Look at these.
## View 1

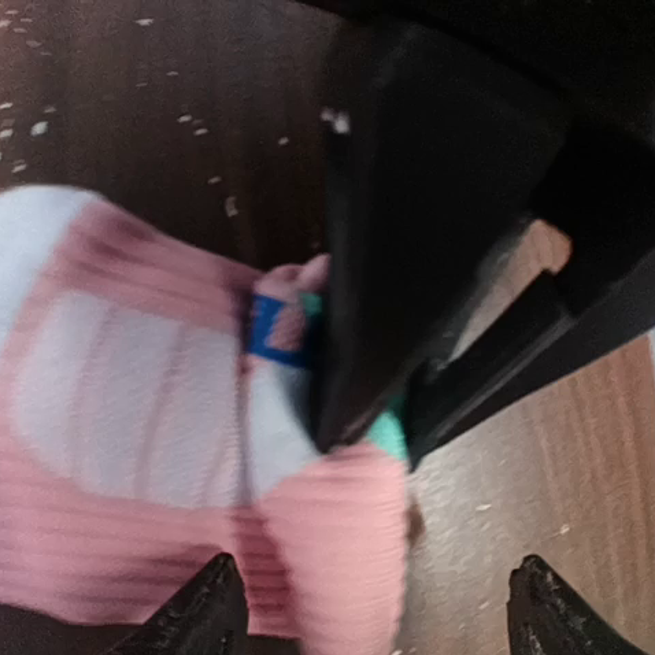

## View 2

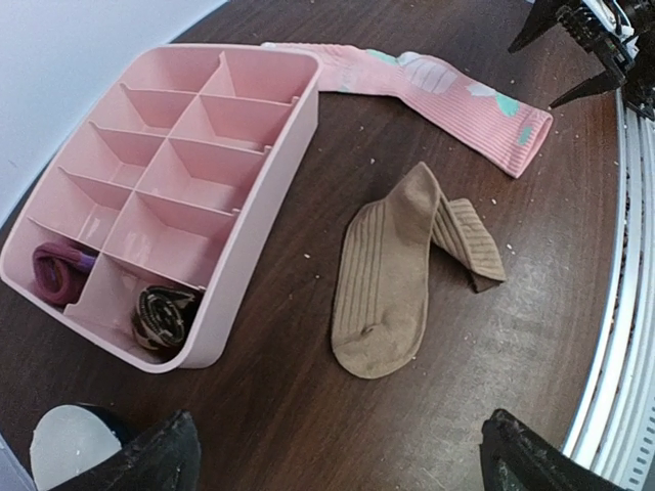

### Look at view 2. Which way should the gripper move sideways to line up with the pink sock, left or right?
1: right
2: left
1

